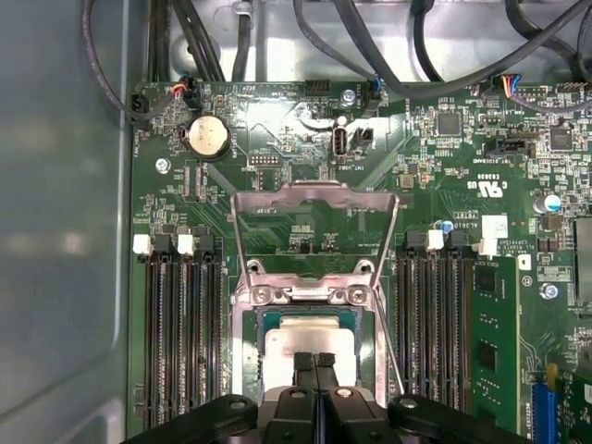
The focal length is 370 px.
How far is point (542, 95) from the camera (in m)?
0.19
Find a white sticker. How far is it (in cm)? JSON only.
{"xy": [494, 224], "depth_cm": 18.5}
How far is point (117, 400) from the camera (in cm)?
17.7
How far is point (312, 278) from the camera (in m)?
0.18
